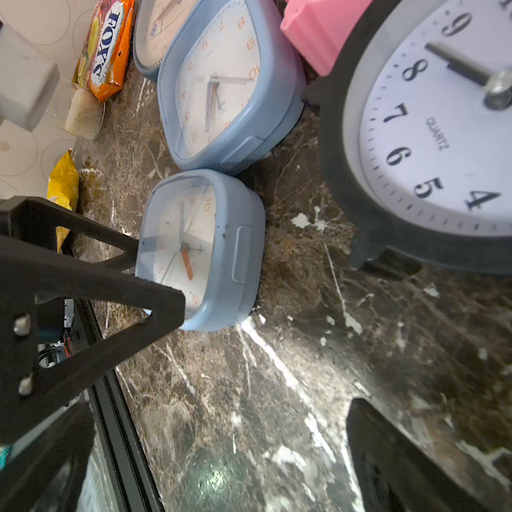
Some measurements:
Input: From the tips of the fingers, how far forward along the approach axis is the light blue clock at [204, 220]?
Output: It's 4.0 inches.
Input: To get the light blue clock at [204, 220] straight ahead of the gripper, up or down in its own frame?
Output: It's up in the gripper's frame.
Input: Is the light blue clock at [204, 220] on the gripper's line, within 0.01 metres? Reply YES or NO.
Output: NO
